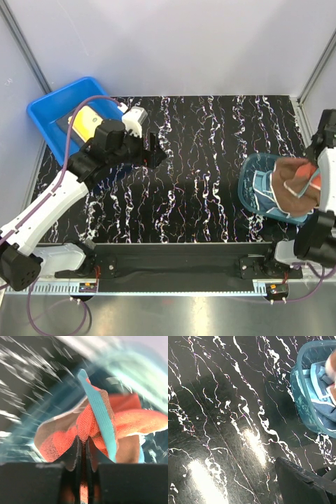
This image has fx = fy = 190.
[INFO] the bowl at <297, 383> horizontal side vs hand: right
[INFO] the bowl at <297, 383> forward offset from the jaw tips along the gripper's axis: 32cm
